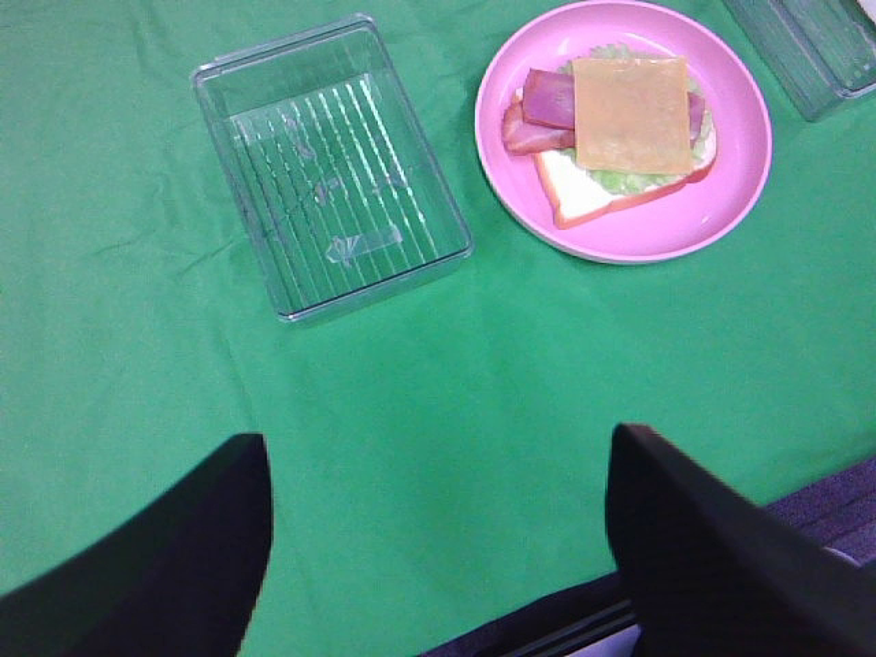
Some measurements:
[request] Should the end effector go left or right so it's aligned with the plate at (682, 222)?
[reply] Right.
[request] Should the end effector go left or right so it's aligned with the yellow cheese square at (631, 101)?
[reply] Right.
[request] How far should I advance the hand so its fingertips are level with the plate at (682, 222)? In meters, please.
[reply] 0.372 m.
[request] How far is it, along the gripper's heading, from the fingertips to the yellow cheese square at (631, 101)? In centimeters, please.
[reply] 39.6 cm.
